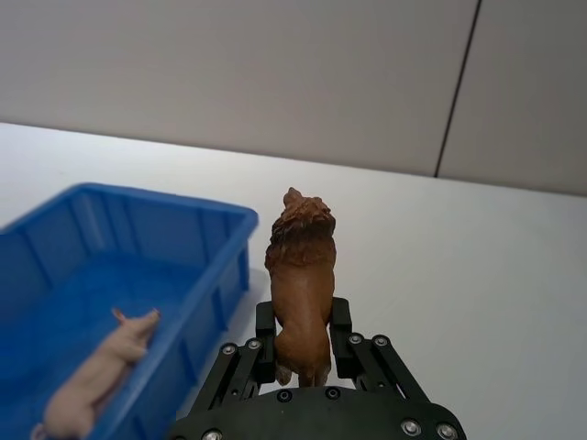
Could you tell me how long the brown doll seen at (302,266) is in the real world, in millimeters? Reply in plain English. At its longest, the brown doll seen at (302,266) measures roughly 79 mm.
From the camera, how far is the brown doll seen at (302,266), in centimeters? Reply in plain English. The camera sees the brown doll seen at (302,266) at a depth of 16.6 cm.
